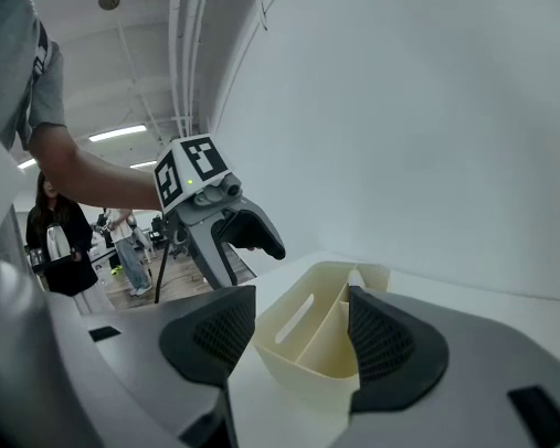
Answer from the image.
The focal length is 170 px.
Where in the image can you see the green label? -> not visible
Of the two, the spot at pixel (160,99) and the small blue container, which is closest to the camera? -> can't see any small blue container
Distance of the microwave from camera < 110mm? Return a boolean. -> can't see any microwave
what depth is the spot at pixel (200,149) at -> approximately 181mm
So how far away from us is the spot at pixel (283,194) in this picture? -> approximately 908mm
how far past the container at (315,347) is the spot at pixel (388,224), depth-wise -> approximately 245mm
